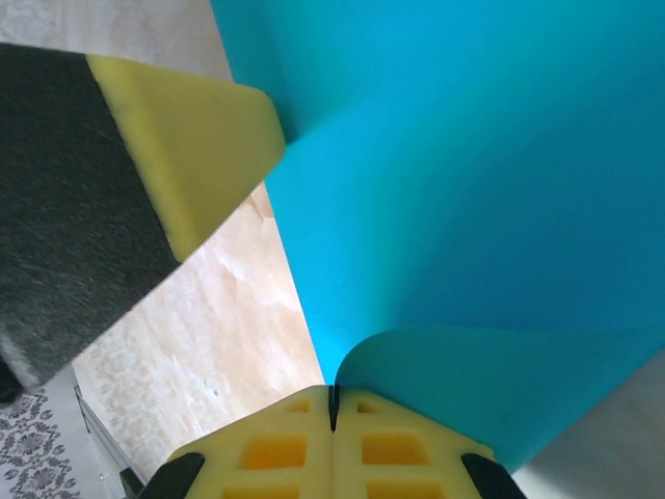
1 inch — is the sheet located at (468, 156) closer than that to the camera? Write 1 for yes and 0 for no.
0
Need to know the nearer one: the point at (32, 448) or the point at (581, 51).
Between the point at (32, 448) and the point at (581, 51), the one that comes first in depth is the point at (581, 51).
is the point at (118, 189) further away than 1 inch from cam
Write 1 for yes and 0 for no.
1
How far into the scene is the point at (424, 120), counting from the camera?
Along the camera's viewing axis, the point at (424, 120) is 3.1 inches out.
What's the camera's distance to the point at (64, 363)?
Measured from the camera, the point at (64, 363) is 2.6 inches away.
What distance separates the point at (302, 404) from the camera?
The camera is separated from the point at (302, 404) by 3.2 inches.
Camera-to-point at (493, 253) range?
From where the picture was taken, the point at (493, 253) is about 3.0 inches away.
Distance from the point at (64, 363) to the sheet located at (468, 156)?
The segment joining the sheet located at (468, 156) and the point at (64, 363) has a length of 3.1 inches.
